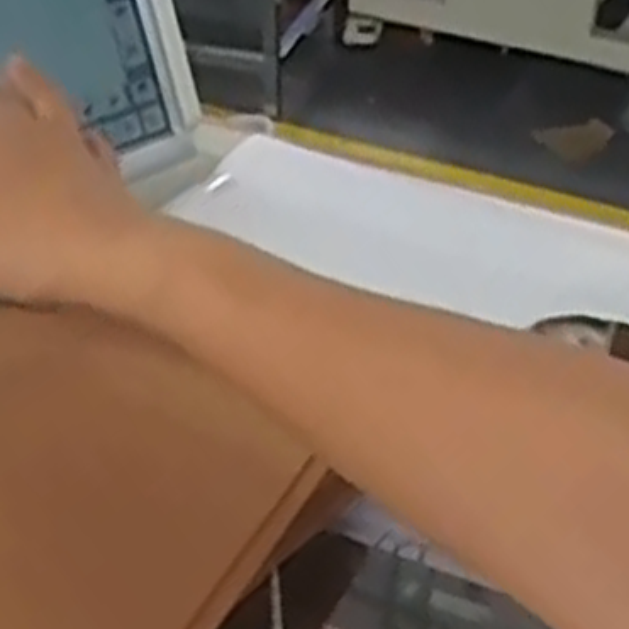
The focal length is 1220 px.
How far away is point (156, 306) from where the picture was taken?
0.44 m

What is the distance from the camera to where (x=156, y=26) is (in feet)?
2.19

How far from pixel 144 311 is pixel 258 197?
216 mm

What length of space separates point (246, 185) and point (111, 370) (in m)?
0.18

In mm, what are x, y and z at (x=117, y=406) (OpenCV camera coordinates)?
(-79, 37, 488)

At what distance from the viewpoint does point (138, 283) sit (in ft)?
1.46

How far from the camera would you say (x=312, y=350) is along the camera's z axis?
0.41 metres

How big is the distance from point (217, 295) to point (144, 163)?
0.27 metres

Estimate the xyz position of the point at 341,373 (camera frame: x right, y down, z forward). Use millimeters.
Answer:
(9, 20, 404)

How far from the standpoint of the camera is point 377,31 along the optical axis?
2887mm

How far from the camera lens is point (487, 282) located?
0.61 m

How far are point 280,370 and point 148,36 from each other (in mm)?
312

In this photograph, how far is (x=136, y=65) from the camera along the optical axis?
2.198 feet

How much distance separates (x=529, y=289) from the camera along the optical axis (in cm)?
59.8

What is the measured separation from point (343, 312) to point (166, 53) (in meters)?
0.31

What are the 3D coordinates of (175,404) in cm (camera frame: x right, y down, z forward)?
(-5.6, 3.6, 48.7)

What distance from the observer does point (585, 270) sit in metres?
0.60

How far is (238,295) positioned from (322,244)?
21.3 cm
